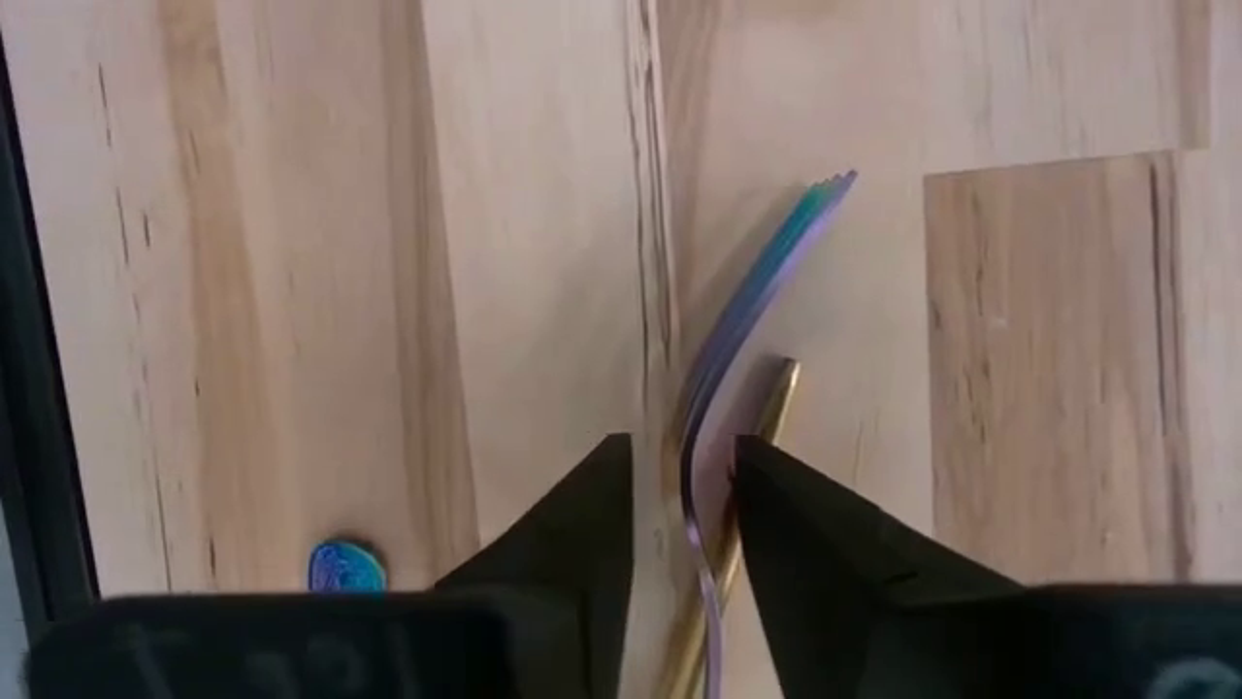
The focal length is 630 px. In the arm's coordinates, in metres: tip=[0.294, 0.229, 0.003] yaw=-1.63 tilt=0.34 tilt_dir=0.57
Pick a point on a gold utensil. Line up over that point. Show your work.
Gold utensil: at (781, 399)
Where the gripper would land: (697, 447)
Error right in the picture ≈ 0.015 m
Error up in the picture ≈ 0.009 m
Picture right, in the arm's axes = (cos(yaw), sin(yaw)) = (cos(-1.63), sin(-1.63)) = (-0.059, -0.998)
Picture up, in the arm's axes = (-sin(yaw), cos(yaw)) = (0.998, -0.059)
Move = error right · picture right + error up · picture up = 0.015 · (-0.059, -0.998) + 0.009 · (0.998, -0.059) = (0.008, -0.016) m
Target = tip + move = (0.294, 0.229) + (0.008, -0.016) = (0.302, 0.213) m
Distance to move = √(0.008² + (-0.016)²) = 0.018 m
Lined up already (within 0.02 m)? 0.018 < 0.02, so yes
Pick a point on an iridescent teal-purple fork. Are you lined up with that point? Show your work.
Iridescent teal-purple fork: at (748, 292)
Where the gripper would land: (697, 447)
Error right in the picture ≈ 0.008 m
Error up in the picture ≈ 0.029 m
Picture right, in the arm's axes = (cos(yaw), sin(yaw)) = (cos(-1.63), sin(-1.63)) = (-0.059, -0.998)
Picture up, in the arm's axes = (-sin(yaw), cos(yaw)) = (0.998, -0.059)
Move = error right · picture right + error up · picture up = 0.008 · (-0.059, -0.998) + 0.029 · (0.998, -0.059) = (0.028, -0.010) m
Target = tip + move = (0.294, 0.229) + (0.028, -0.010) = (0.322, 0.219) m
Distance to move = √(0.028² + (-0.010)²) = 0.030 m
Lined up (within 0.02 m)? 0.030 ≥ 0.02, so no
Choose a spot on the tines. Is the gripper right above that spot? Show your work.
Tines: at (827, 189)
Where the gripper would land: (697, 447)
Error right in the picture ≈ 0.021 m
Error up in the picture ≈ 0.046 m
Picture right, in the arm's axes = (cos(yaw), sin(yaw)) = (cos(-1.63), sin(-1.63)) = (-0.059, -0.998)
Picture up, in the arm's axes = (-sin(yaw), cos(yaw)) = (0.998, -0.059)
Move = error right · picture right + error up · picture up = 0.021 · (-0.059, -0.998) + 0.046 · (0.998, -0.059) = (0.045, -0.024) m
Target = tip + move = (0.294, 0.229) + (0.045, -0.024) = (0.339, 0.205) m
Distance to move = √(0.045² + (-0.024)²) = 0.051 m
Lined up (within 0.02 m)? 0.051 ≥ 0.02, so no
